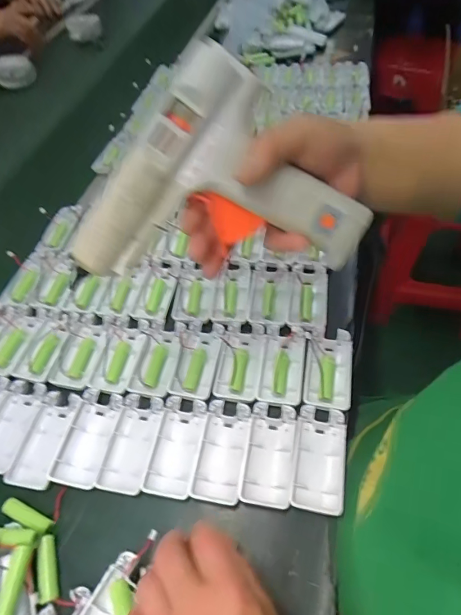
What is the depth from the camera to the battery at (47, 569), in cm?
33.5
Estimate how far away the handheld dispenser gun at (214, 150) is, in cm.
28.4
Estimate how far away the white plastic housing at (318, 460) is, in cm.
37.5
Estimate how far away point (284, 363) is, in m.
0.425
